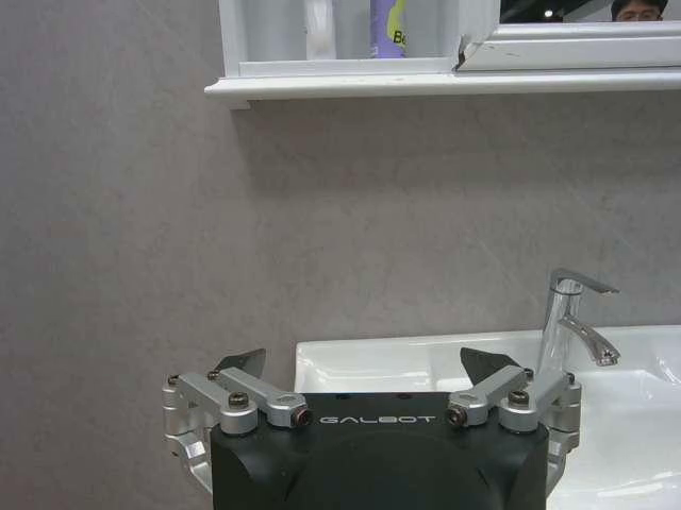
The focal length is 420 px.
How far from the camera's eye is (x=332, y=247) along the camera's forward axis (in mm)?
657

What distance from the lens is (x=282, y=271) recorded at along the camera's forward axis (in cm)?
66.4

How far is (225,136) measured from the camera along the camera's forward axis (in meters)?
0.613

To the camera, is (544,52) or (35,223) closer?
(544,52)

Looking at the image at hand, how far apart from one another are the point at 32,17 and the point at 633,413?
1.016m

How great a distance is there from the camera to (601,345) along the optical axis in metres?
0.526

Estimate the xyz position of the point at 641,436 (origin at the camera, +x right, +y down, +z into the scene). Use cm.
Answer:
(43.3, 25.6, 60.1)

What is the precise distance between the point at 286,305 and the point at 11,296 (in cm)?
43.9

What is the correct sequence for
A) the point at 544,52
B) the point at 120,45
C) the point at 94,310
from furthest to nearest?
the point at 94,310 → the point at 120,45 → the point at 544,52

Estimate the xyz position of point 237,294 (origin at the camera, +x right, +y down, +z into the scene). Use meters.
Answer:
(-0.167, 0.056, 0.671)

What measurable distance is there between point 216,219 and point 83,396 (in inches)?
15.42

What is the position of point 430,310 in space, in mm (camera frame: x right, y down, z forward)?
(145, 84, 689)

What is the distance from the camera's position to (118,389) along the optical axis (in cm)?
70.5

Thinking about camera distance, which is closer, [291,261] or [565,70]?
[565,70]

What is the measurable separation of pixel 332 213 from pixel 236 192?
5.82 inches

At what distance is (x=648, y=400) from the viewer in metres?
0.622

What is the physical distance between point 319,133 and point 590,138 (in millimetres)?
410

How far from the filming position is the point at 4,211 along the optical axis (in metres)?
0.629

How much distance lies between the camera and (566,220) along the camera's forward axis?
0.660m

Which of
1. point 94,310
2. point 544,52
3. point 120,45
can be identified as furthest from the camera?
point 94,310

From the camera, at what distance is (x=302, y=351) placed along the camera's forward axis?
673 mm

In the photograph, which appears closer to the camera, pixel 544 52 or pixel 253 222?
pixel 544 52

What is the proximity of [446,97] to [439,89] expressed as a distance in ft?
0.395
